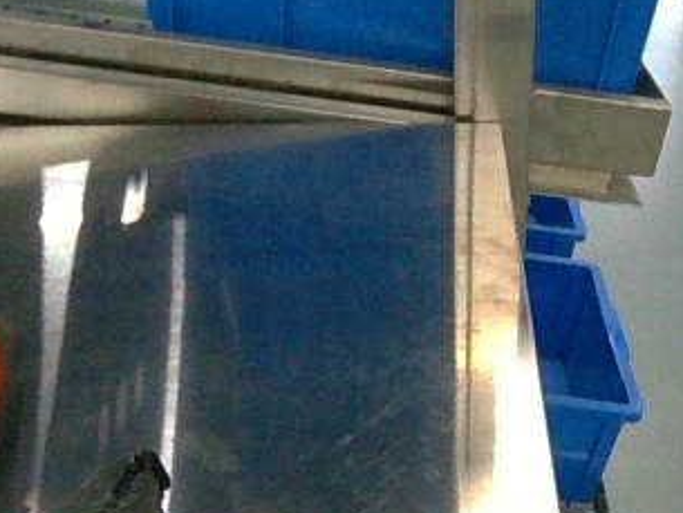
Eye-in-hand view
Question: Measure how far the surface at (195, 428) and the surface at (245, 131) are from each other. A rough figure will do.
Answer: 38 cm

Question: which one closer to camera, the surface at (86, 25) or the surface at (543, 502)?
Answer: the surface at (543, 502)

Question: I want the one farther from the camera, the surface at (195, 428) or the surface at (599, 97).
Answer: the surface at (599, 97)

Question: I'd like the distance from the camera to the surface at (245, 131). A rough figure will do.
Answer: 76 cm

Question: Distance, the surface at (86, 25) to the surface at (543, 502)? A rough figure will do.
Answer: 61 cm

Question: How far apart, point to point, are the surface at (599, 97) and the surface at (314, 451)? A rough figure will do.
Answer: 51 cm

